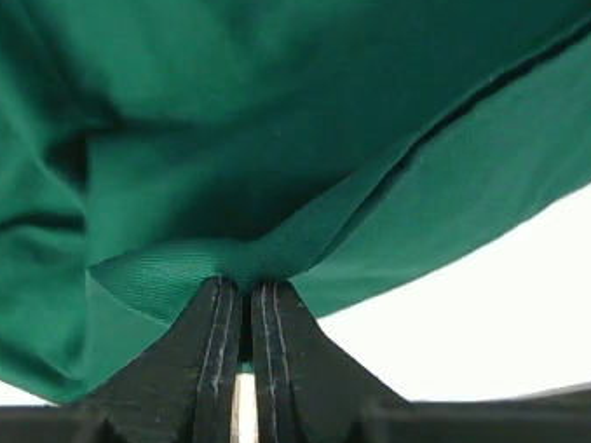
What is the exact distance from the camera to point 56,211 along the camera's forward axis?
1.228 ft

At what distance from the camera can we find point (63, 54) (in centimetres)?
30.9

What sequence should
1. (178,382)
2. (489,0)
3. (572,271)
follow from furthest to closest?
(572,271), (489,0), (178,382)

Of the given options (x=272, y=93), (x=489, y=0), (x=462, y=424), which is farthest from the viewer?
(x=272, y=93)

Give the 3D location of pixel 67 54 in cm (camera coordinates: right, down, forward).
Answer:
(-10.6, -7.7, 30.9)

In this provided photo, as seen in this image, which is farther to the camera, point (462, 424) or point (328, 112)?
point (328, 112)

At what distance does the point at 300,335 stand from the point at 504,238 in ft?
0.864

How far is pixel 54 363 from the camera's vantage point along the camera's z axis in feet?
1.550

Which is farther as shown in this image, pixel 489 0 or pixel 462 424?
pixel 489 0

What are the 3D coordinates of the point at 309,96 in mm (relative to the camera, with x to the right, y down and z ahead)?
(6, -56, 310)

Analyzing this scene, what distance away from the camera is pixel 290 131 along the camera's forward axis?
0.318 metres

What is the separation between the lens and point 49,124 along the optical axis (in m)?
0.312

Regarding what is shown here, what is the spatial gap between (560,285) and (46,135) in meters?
0.268

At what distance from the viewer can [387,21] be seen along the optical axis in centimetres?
28.1

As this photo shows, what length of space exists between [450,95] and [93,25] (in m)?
0.161

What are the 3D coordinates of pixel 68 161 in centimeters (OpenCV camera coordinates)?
(-11.0, -2.9, 32.6)

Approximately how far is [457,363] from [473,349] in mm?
16

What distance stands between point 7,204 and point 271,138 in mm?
164

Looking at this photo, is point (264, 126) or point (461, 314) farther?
point (461, 314)

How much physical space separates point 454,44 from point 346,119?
0.057 m

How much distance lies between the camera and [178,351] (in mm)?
96

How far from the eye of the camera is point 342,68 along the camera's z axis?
0.299 metres

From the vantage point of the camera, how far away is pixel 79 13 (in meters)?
0.295
